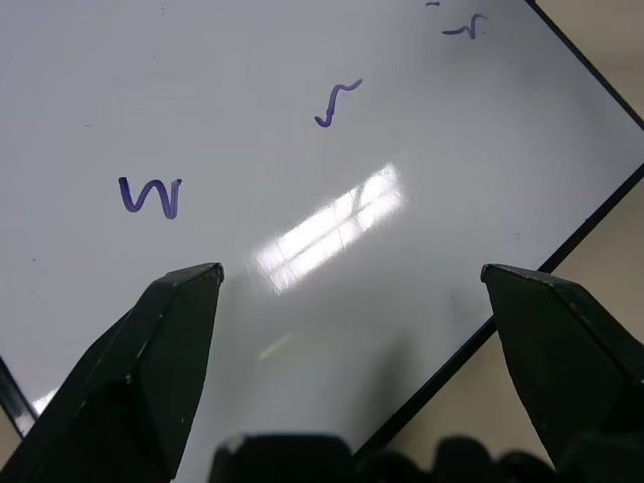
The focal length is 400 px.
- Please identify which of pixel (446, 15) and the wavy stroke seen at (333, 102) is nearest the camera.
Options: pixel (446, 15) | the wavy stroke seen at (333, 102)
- the wavy stroke seen at (333, 102)
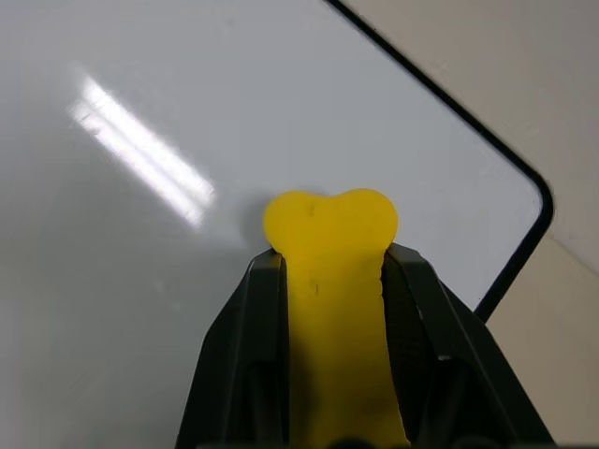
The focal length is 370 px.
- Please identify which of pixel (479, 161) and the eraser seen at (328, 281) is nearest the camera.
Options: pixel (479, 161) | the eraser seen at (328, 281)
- the eraser seen at (328, 281)
